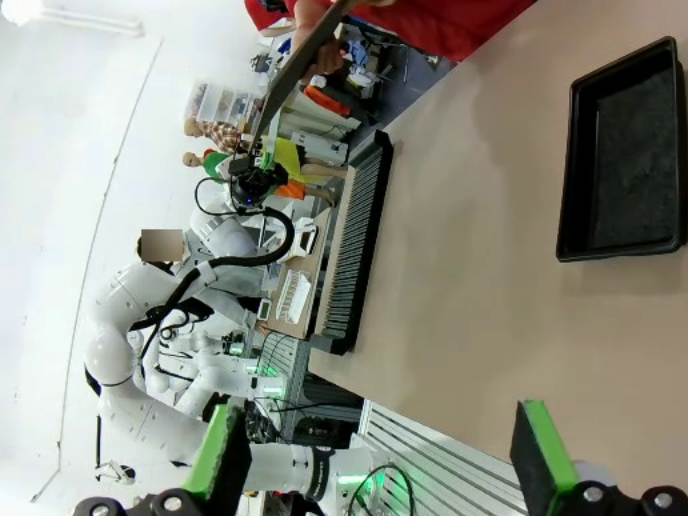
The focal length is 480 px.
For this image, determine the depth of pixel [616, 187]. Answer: Around 37.8 centimeters
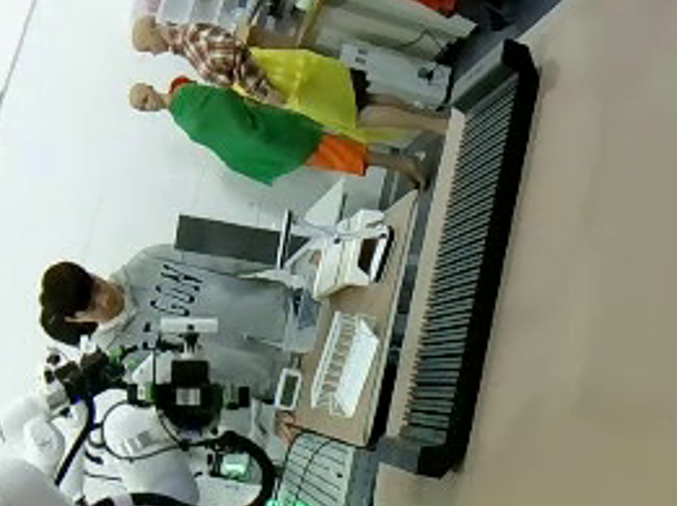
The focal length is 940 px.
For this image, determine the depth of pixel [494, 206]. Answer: Around 97.4 centimeters
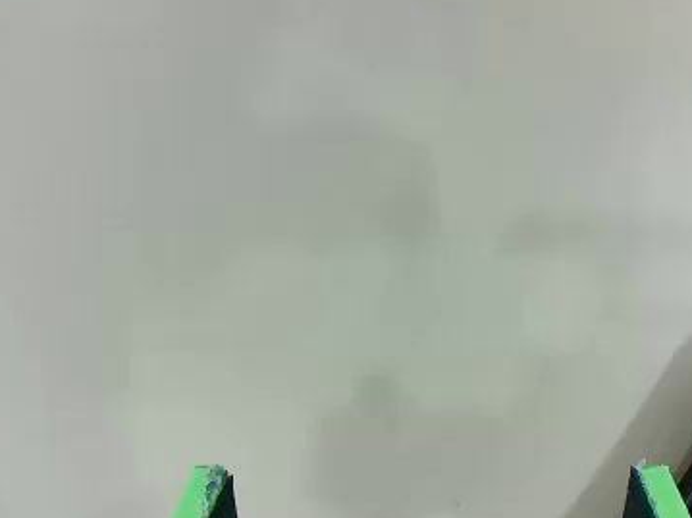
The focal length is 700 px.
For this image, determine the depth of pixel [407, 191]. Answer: Around 26.6 centimeters
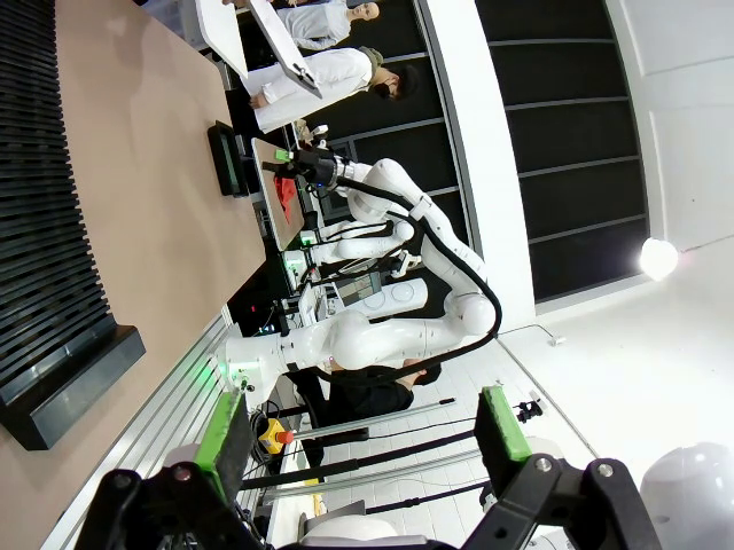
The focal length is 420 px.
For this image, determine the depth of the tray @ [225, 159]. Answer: Around 87.8 centimeters
